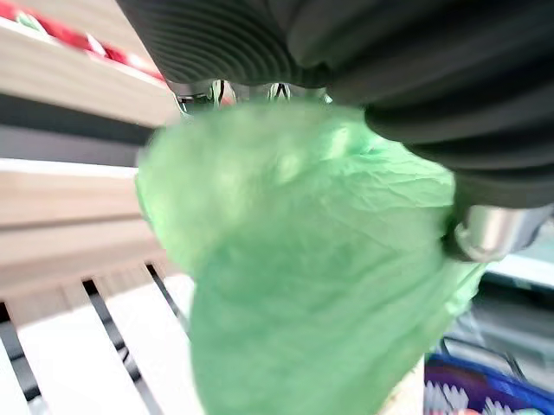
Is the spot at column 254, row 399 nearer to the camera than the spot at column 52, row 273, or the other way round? The spot at column 254, row 399.
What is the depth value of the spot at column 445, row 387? 52.9 centimeters.
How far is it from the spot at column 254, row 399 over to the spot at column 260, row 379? 0.7 centimeters.
